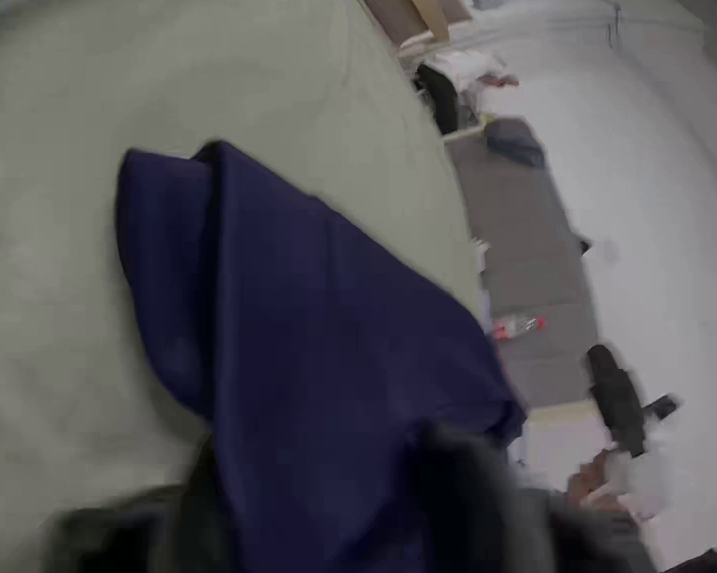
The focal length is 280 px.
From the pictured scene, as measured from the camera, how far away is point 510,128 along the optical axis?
2.883 ft

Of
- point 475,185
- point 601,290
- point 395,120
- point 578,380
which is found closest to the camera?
point 395,120

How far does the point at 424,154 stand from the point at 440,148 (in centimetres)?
42.1

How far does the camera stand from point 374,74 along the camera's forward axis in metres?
0.431

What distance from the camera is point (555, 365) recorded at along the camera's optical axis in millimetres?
715

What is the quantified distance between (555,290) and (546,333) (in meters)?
0.138

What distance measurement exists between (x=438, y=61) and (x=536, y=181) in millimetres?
1436

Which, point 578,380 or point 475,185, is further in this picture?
point 475,185

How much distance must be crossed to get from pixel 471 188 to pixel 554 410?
83.2 centimetres

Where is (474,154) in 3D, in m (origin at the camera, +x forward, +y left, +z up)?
(1.005, -0.461, 0.535)

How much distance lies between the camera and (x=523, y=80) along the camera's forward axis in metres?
2.275

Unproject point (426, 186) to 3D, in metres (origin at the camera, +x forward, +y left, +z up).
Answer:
(0.505, -0.128, 0.189)

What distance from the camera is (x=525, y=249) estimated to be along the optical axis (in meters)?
0.840

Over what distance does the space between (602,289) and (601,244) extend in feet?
1.185

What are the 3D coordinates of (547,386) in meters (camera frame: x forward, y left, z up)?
(0.713, -0.586, -0.299)

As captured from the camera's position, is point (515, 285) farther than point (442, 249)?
Yes

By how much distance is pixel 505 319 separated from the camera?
0.808m

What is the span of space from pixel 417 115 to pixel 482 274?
55.0cm

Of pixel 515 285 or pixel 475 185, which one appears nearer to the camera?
pixel 515 285

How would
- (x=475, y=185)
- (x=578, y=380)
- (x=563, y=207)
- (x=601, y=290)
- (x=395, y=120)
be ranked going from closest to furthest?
(x=395, y=120)
(x=578, y=380)
(x=563, y=207)
(x=475, y=185)
(x=601, y=290)

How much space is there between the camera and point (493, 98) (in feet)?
7.959

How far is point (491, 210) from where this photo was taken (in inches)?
36.56

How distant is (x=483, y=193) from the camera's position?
957 millimetres
